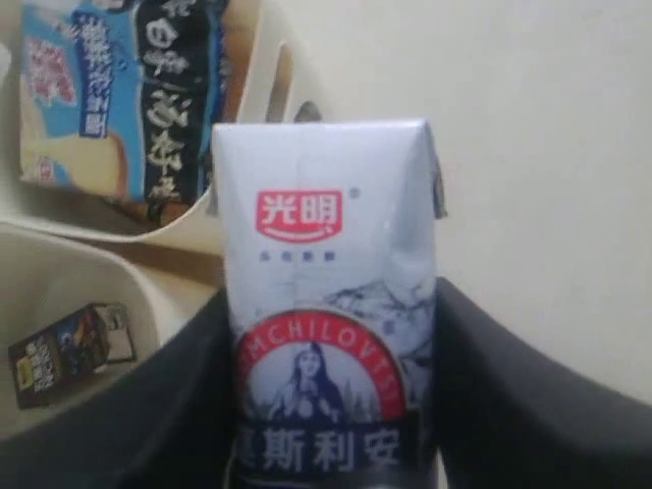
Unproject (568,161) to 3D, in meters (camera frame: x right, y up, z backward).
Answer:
(0.156, 0.038, -0.321)

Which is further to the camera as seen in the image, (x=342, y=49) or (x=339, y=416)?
(x=342, y=49)

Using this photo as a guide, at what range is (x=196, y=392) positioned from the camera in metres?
0.077

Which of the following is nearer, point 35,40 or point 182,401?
point 182,401

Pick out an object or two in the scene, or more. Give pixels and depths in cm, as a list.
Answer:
- dark purple carton (70,352): 38.6 cm

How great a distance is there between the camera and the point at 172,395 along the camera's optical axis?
7.5 cm

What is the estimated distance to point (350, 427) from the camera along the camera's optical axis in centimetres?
8.9

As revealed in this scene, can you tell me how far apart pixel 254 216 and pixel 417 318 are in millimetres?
37

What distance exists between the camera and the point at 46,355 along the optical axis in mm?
395

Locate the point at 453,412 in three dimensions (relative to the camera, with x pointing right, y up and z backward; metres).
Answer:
(0.018, -0.027, -0.072)

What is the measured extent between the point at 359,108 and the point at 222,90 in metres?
0.104

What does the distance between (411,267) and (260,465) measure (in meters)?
0.045

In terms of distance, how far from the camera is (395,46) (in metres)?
0.385

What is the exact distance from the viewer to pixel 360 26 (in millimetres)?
401

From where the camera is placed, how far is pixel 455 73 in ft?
1.191

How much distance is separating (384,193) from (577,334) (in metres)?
0.251

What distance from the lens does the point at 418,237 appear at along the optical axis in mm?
98

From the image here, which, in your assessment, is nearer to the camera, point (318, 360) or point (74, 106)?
point (318, 360)
